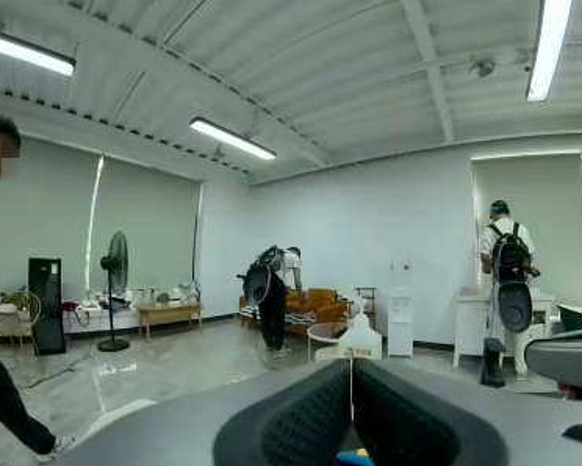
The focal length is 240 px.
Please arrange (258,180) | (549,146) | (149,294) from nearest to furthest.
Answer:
(549,146) → (149,294) → (258,180)

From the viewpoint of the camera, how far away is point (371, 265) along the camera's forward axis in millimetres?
3534

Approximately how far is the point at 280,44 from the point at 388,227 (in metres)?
2.790

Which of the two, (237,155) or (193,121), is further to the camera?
(237,155)

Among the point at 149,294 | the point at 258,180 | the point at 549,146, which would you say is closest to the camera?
the point at 549,146

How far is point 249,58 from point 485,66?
2.135 metres

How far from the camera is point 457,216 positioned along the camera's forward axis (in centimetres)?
278.1

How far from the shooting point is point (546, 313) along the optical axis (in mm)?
1548

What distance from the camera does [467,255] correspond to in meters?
2.628

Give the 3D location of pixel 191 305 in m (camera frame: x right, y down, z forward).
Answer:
(-1.787, 1.255, 4.114)

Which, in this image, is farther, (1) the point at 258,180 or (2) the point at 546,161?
(1) the point at 258,180

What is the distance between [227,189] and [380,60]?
158.80 inches

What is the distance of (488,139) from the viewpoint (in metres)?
2.570

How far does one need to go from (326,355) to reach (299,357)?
62.0 centimetres

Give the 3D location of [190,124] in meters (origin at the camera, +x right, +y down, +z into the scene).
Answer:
(-1.208, -1.250, 2.661)

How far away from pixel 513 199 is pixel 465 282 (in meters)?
1.392

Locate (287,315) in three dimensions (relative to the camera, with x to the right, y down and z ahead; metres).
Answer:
(-0.089, 1.266, 3.592)

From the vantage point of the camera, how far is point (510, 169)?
2.390 metres

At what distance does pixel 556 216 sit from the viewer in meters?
1.941

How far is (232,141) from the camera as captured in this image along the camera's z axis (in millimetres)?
3108

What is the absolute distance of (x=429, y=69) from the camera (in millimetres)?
1665

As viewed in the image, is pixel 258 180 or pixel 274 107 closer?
pixel 274 107

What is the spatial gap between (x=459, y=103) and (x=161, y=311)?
520.6cm
